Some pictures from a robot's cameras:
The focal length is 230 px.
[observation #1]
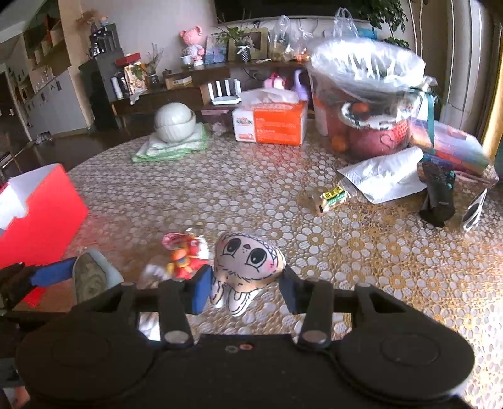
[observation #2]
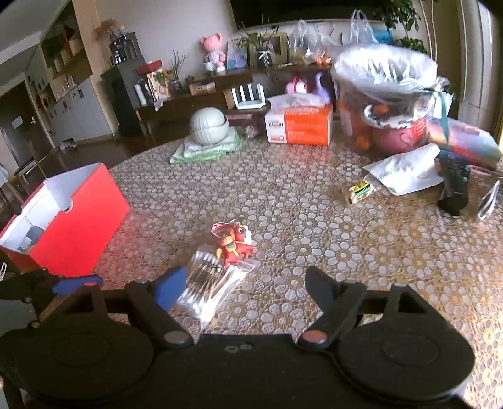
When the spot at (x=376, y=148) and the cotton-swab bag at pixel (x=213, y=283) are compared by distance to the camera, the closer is the cotton-swab bag at pixel (x=213, y=283).
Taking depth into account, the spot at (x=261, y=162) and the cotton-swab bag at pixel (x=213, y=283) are 26.7 cm apart.
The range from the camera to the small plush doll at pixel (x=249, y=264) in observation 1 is 12.4 cm.
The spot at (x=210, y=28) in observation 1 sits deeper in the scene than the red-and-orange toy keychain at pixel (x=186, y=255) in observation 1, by 121.6 cm.
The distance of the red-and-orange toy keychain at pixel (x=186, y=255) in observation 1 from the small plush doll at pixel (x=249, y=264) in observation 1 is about 12.4 cm.
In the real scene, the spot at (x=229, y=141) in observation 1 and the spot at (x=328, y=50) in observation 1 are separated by 26.5 cm, point to point.
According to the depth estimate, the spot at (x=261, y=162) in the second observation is 43.3 cm from the camera.
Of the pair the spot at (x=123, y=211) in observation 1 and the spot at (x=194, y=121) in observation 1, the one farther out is the spot at (x=194, y=121) in observation 1.
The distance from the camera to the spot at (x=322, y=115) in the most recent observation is 39.4 cm.
